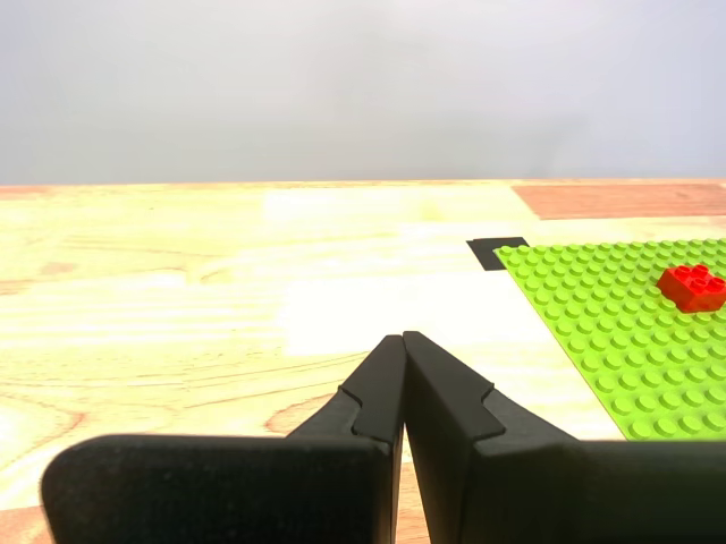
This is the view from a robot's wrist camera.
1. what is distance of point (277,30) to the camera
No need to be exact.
~48 cm.
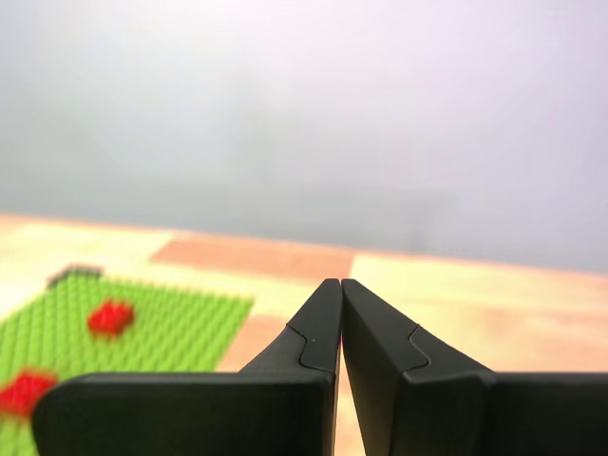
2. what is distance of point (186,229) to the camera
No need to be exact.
~117 cm.
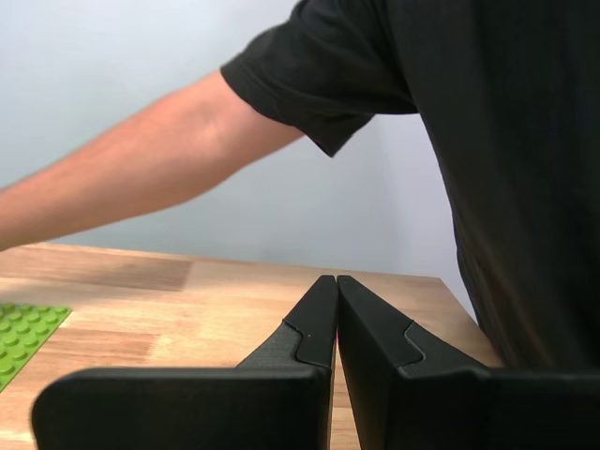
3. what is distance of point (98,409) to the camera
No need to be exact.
~3 cm.
